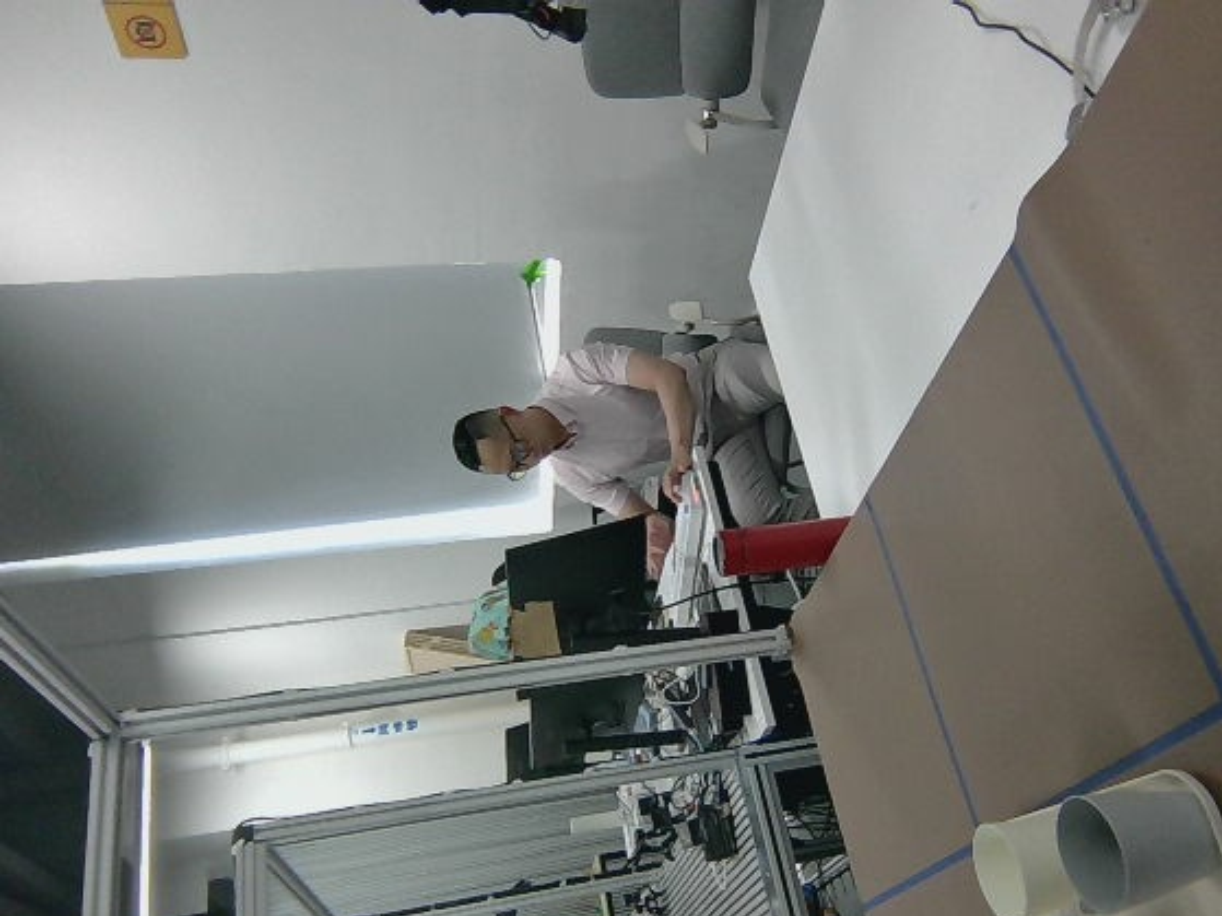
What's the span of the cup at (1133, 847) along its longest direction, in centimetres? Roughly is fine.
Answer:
10 centimetres
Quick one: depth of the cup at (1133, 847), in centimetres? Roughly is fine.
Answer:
63 centimetres
